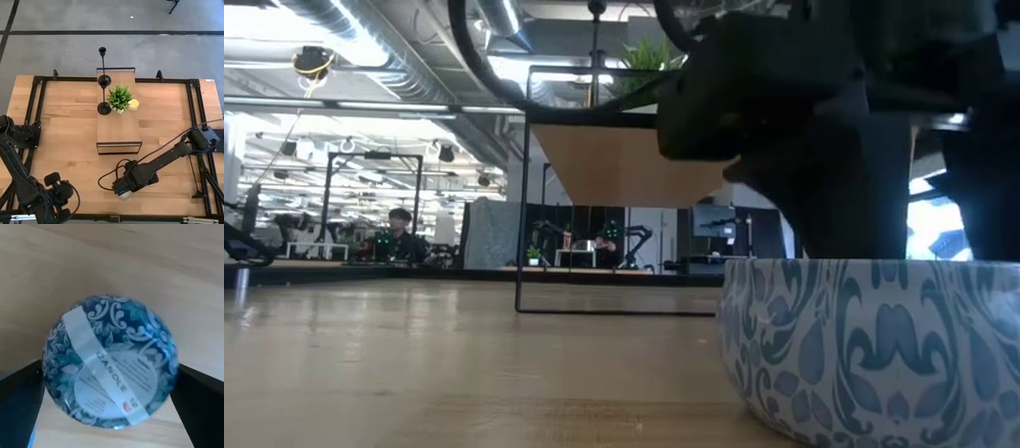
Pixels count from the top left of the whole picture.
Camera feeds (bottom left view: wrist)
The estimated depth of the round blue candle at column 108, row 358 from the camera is 7.6 cm.
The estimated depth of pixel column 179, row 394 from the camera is 9.7 cm.
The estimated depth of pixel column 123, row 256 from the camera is 9.3 cm.
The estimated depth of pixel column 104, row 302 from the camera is 8.0 cm.
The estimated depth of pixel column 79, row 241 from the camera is 8.7 cm.
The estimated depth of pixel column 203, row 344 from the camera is 12.2 cm.
